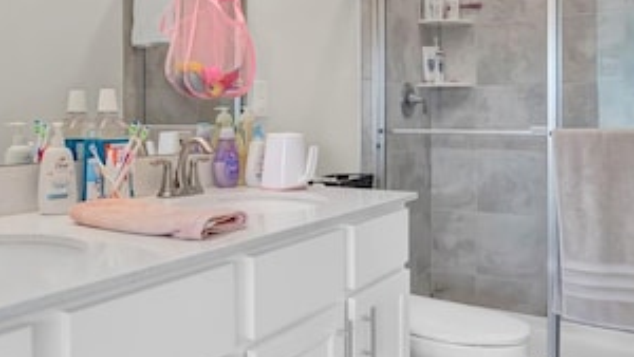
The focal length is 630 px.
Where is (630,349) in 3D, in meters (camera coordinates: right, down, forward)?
(1.22, 0.67, 2.70)

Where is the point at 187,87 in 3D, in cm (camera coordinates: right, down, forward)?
(-38, -26, 178)

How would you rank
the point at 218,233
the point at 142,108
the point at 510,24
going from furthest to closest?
the point at 510,24
the point at 142,108
the point at 218,233

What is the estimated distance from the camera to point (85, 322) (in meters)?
0.77

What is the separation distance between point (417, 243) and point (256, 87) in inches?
58.4

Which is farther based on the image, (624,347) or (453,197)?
(453,197)

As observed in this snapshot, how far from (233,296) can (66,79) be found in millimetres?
695

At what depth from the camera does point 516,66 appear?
3233 mm

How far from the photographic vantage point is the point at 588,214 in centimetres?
235

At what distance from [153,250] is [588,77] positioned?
258 cm

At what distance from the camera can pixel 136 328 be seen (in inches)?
33.3

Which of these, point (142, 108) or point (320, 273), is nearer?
point (320, 273)

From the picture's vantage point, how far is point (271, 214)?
140 centimetres

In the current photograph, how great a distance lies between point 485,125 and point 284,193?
1.88 metres

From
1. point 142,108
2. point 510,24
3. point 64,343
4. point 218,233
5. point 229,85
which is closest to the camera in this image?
point 64,343

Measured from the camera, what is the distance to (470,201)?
3.36 meters

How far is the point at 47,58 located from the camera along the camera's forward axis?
52.9 inches

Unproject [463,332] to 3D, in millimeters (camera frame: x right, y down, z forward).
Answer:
(429, 458, 1997)

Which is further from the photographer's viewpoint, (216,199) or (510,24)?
(510,24)

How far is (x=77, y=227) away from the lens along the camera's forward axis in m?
1.17

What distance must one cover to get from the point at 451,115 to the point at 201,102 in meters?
1.83

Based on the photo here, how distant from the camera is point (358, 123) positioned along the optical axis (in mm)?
2688

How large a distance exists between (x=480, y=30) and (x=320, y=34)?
119 centimetres
